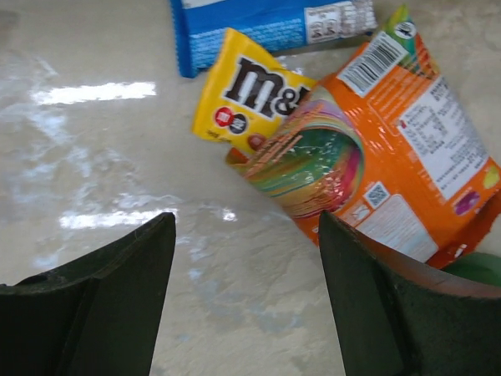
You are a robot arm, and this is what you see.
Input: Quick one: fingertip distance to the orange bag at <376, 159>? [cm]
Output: 7.7 centimetres
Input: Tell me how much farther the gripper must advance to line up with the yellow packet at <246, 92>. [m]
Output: 0.083 metres
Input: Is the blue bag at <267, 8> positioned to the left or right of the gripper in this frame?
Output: right
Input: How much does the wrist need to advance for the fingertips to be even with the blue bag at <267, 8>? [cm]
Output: 10.8 centimetres
